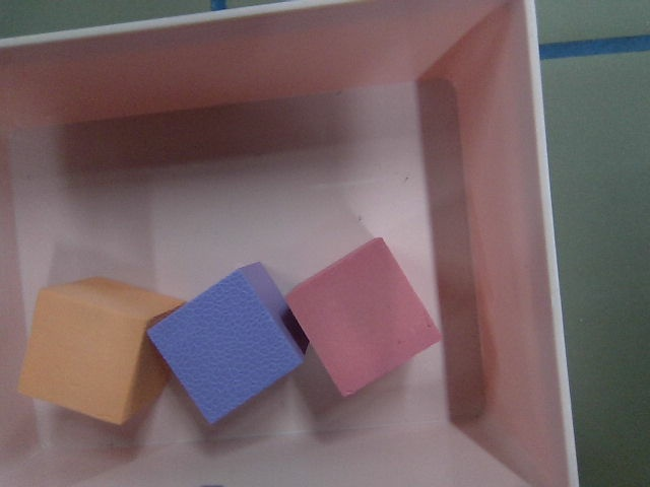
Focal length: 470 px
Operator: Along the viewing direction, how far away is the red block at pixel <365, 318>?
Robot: 252 mm
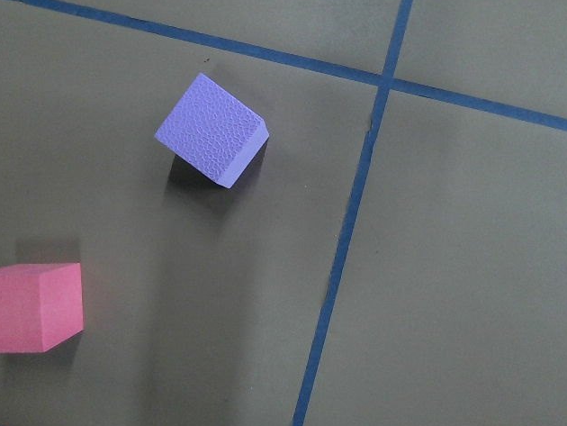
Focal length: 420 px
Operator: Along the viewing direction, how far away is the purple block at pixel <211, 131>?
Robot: 310 mm
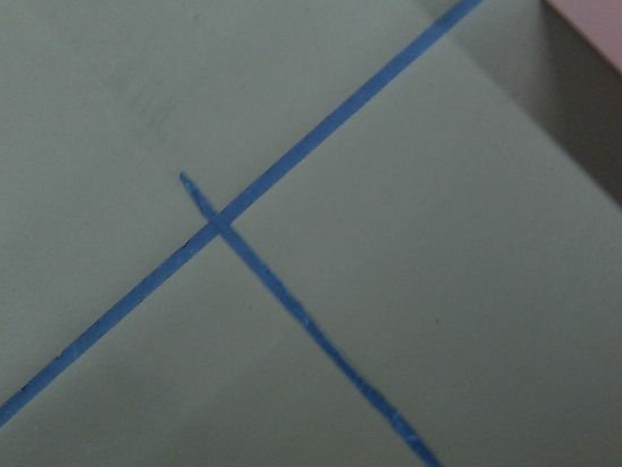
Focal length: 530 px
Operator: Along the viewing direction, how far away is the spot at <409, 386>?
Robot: 313 mm
